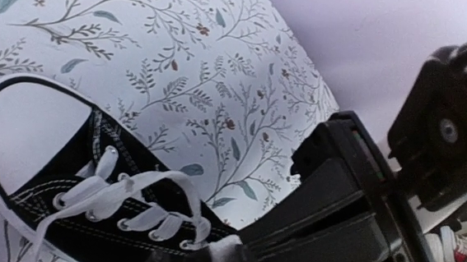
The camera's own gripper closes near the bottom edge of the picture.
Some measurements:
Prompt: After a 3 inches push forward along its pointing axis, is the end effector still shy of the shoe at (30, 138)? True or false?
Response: False.

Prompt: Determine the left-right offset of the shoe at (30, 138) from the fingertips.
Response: Estimate: 8.2 centimeters to the left.

